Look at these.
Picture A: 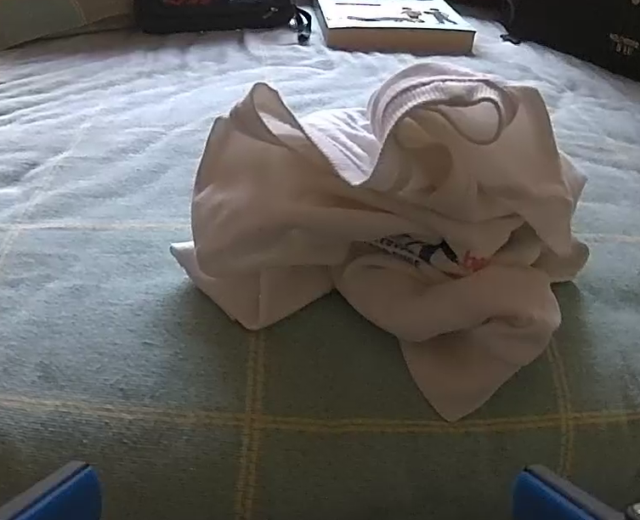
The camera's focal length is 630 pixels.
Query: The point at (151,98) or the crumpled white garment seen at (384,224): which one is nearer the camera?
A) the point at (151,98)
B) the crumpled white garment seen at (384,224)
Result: B
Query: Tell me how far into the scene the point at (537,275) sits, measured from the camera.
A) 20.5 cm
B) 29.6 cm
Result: B
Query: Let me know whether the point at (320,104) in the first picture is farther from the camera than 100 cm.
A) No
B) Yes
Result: A
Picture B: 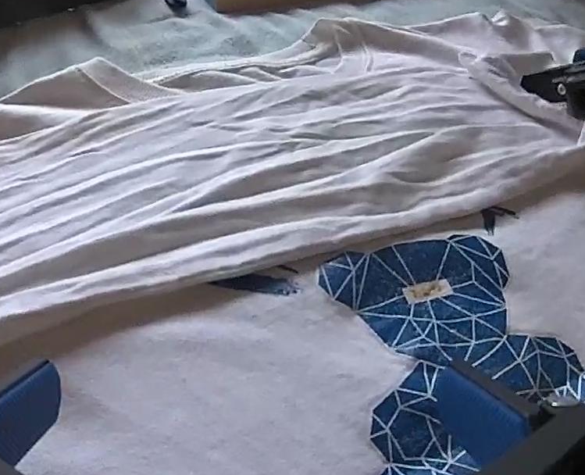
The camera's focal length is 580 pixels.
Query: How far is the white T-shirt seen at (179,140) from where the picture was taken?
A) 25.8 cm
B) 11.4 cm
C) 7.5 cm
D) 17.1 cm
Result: A
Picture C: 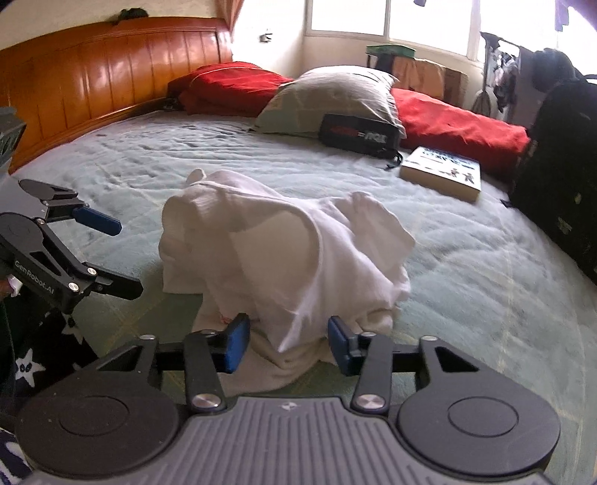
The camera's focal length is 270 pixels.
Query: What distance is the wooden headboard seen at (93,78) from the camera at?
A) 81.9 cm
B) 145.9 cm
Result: A
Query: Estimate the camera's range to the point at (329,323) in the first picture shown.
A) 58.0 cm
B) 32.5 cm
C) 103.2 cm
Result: B
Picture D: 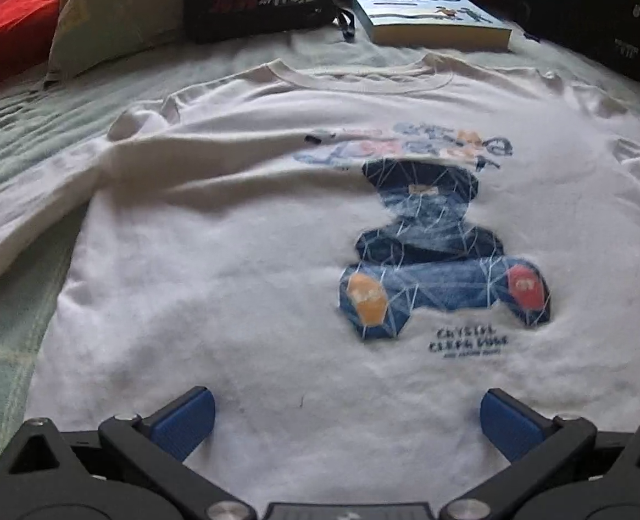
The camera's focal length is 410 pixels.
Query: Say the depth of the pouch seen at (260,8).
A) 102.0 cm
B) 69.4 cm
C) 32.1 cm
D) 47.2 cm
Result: D
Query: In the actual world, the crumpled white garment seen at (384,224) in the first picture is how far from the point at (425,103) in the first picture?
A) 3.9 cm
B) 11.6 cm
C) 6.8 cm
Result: C
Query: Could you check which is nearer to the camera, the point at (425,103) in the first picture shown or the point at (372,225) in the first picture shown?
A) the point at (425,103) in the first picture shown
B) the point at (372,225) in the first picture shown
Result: A
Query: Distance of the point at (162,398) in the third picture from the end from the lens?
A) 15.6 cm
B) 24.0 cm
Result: A
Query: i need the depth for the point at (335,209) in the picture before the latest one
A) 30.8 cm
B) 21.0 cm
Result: B
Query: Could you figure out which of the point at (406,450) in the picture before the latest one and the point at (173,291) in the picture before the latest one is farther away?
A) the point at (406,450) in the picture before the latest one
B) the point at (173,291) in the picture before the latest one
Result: B
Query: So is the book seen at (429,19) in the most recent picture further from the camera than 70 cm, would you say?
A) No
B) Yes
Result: A
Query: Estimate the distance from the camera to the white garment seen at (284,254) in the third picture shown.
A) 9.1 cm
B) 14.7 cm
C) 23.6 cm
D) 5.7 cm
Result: B
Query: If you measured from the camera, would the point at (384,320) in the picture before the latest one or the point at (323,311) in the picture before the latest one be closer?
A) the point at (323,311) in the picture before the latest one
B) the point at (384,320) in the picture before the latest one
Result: A
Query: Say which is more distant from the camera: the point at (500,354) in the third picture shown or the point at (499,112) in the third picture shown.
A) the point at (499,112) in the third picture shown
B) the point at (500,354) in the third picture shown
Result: A
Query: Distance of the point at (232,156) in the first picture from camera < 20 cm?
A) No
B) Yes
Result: A
